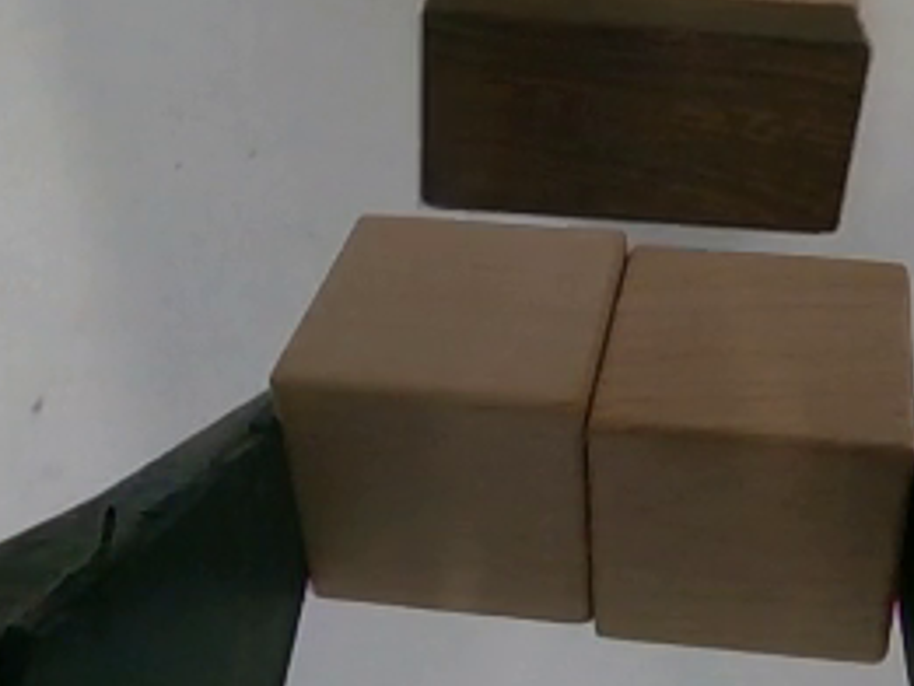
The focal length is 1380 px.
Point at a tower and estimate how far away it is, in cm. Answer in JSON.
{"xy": [642, 113], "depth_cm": 18.8}
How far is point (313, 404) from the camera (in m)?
0.130
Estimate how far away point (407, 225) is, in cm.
15.1
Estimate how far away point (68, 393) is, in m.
0.267
